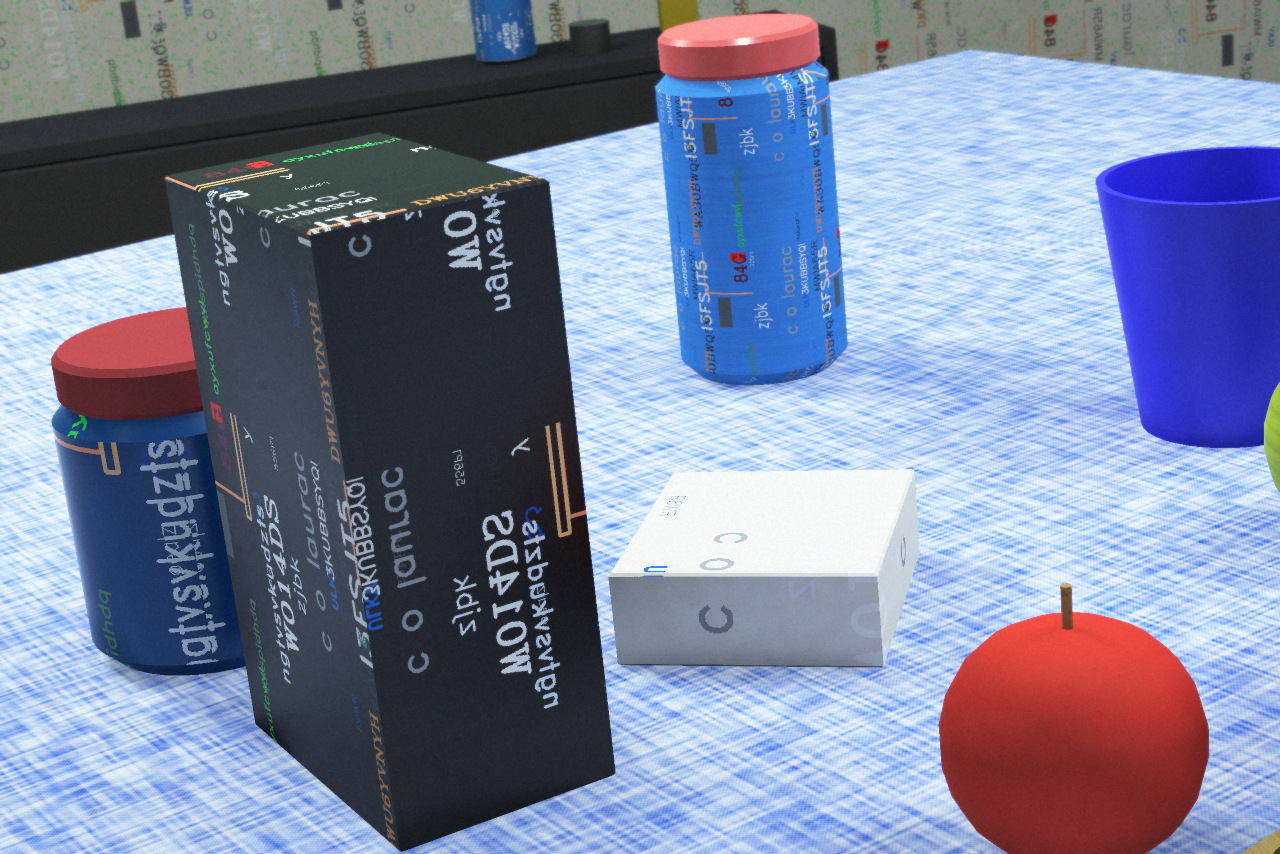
Prompt: Depth reading at the jar at (751, 198) in centimeters?
Response: about 85.3 cm

Prompt: Checking: how far is the box at (768, 570) from my camera right now in centimeters?
Response: about 63.0 cm

Prompt: Compute the norm of the vector from the point at (734, 264) to the box at (768, 570). In centimeters, please.
Response: about 25.3 cm

Prompt: Say whether the point at (930, 712) is located less than 100 cm from the camera that shot this.
Response: yes

Prompt: Camera distance of the point at (383, 769) in centimeters?
Response: about 55.2 cm

Prompt: Tell me: the point at (734, 264) or the point at (836, 659), which is nearer the camera?
Response: the point at (836, 659)

Prompt: How much is the distance from the point at (383, 769) to the jar at (751, 198) in centimeters?
Response: about 35.9 cm

Prompt: Which has the larger depth value, the point at (1218, 504) or the point at (231, 780)?
Response: the point at (1218, 504)

